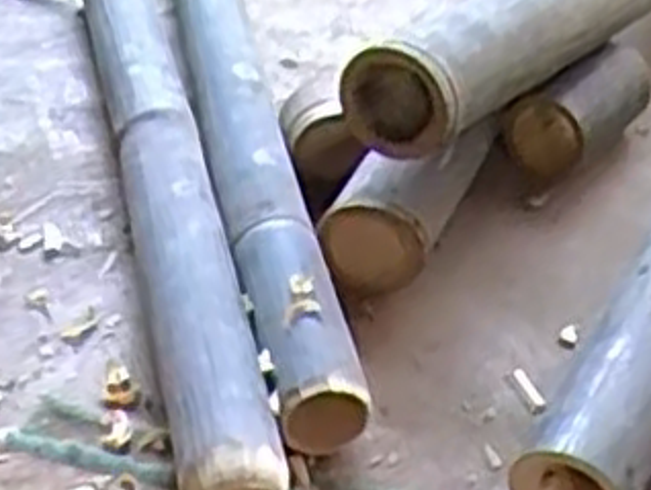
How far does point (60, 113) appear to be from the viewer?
1065 millimetres

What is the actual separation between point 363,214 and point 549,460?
224 mm

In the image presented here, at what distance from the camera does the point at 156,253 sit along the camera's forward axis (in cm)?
88.7

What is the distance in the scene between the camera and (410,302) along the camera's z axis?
93.5cm

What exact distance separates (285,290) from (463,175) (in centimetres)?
21.5

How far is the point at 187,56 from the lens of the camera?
1.12 metres

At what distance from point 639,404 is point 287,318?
22.0 centimetres

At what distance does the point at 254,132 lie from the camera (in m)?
0.96

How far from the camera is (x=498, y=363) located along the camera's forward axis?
0.88m

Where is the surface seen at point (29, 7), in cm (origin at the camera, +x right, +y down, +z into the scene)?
(-27.6, -22.1, 119.2)

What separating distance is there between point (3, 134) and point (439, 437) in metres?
0.45

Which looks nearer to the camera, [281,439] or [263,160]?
[281,439]

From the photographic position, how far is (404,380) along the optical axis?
872mm

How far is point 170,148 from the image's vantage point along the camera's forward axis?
938 millimetres

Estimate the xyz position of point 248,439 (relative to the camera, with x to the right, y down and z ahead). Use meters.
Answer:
(-0.044, 0.111, 0.735)

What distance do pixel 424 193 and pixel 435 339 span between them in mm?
108

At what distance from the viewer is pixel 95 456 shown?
786 mm

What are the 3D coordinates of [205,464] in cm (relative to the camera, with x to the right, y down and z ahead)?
(-6.7, 12.3, 72.2)

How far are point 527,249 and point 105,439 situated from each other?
14.65 inches

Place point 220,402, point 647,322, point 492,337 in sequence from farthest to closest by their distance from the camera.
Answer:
point 492,337 → point 647,322 → point 220,402

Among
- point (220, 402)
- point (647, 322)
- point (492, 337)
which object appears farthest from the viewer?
point (492, 337)

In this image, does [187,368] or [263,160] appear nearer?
[187,368]

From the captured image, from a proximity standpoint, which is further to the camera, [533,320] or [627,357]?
[533,320]
